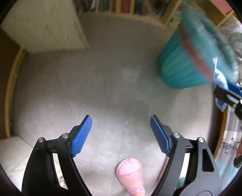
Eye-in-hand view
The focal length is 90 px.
the floor seen at <105, 75> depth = 34 cm.
point <48, 133> z-depth = 29 cm.
point <78, 140> distance from viewpoint = 7 cm.
